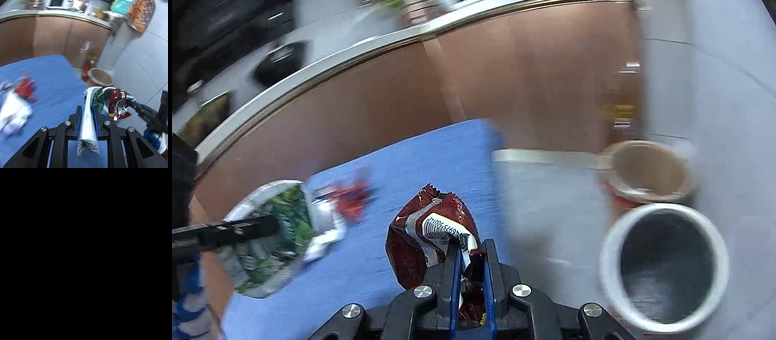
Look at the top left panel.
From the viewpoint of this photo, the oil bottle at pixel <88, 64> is 0.964 metres away.
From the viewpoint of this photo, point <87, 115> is 0.095 metres away.
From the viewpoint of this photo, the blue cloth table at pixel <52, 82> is 0.300 metres away.
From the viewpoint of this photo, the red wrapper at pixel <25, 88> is 0.211 metres away.
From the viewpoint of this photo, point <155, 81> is 0.340 metres away.
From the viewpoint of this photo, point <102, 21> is 0.644 metres away.
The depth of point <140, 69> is 0.483 metres.
